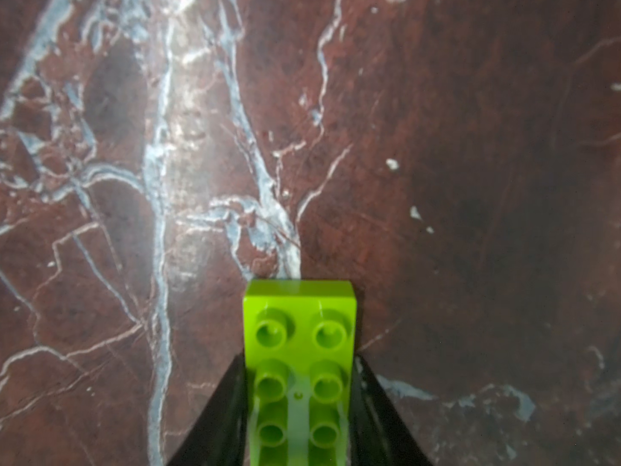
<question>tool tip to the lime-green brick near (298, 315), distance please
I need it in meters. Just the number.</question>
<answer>0.027</answer>
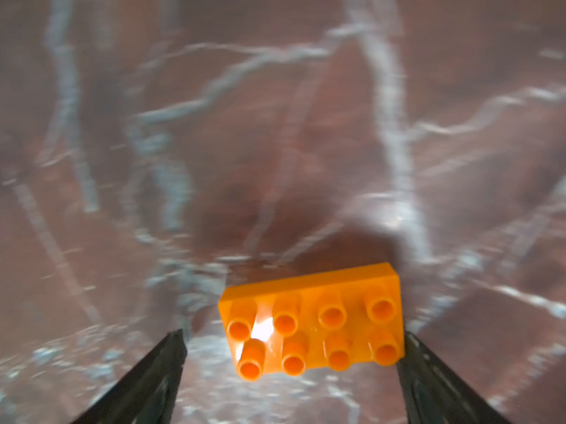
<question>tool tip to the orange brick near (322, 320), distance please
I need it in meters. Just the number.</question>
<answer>0.025</answer>
